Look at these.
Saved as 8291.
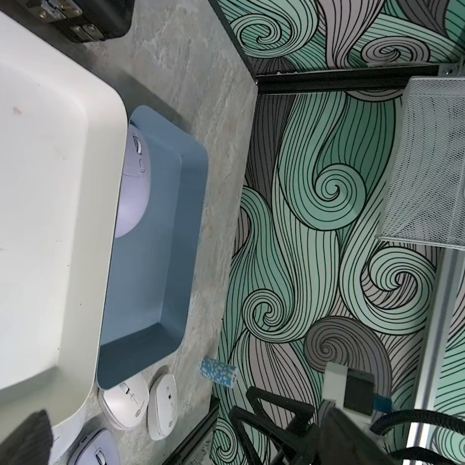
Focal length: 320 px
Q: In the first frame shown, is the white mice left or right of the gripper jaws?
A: Left.
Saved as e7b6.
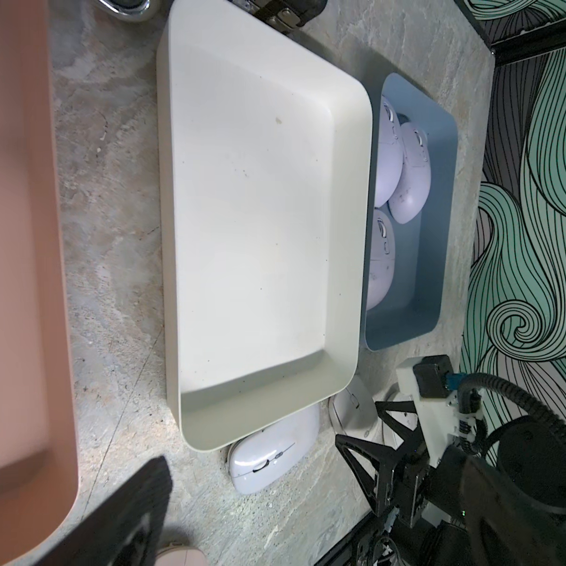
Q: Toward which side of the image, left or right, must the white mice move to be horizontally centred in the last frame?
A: Left.
